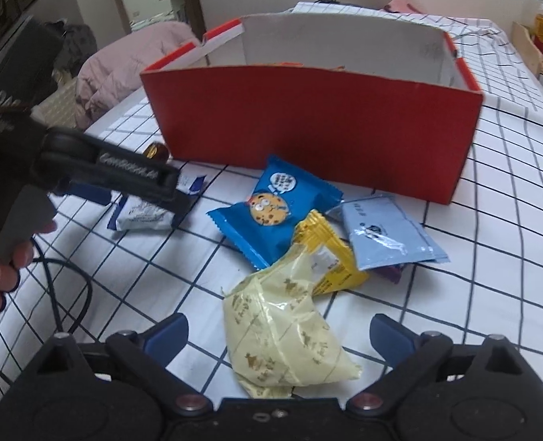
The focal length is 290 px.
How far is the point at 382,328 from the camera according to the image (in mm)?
110

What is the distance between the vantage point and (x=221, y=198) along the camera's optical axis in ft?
0.851

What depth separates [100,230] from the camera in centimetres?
25.8

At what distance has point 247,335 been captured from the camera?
145 millimetres

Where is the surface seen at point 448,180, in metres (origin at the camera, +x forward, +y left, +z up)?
(0.202, -0.137, 0.034)

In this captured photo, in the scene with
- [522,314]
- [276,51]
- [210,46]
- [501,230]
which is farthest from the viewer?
[276,51]

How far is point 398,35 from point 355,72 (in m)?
0.216

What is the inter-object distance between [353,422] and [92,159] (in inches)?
6.27

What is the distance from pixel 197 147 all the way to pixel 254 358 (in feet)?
0.691

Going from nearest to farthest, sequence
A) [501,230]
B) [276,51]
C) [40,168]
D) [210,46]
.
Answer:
[40,168] < [501,230] < [210,46] < [276,51]

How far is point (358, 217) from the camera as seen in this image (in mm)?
193

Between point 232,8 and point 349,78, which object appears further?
point 232,8

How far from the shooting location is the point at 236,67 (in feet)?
0.634

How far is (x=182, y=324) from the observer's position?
0.118 meters

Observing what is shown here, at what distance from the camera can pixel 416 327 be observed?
0.163 meters

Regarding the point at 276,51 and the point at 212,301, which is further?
the point at 276,51

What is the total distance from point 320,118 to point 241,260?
117mm

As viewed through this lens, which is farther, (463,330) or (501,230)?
(501,230)

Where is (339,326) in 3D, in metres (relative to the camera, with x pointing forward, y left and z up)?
(0.172, -0.042, -0.065)

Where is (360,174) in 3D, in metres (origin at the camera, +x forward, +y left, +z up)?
(0.235, -0.072, 0.039)

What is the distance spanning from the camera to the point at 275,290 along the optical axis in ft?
0.493

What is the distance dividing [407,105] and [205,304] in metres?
0.189

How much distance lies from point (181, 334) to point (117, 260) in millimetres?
149
